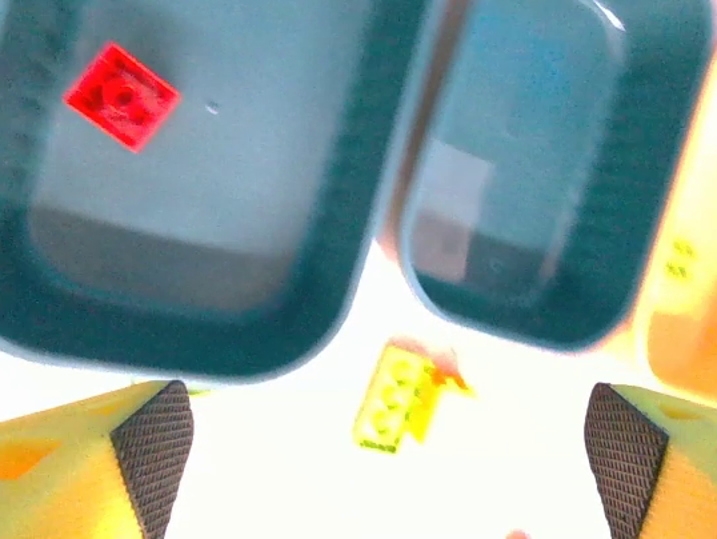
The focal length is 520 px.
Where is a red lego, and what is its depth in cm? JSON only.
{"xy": [119, 95], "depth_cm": 21.7}
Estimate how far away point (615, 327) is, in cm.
30.2
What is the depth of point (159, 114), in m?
0.23
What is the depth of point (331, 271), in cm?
26.1
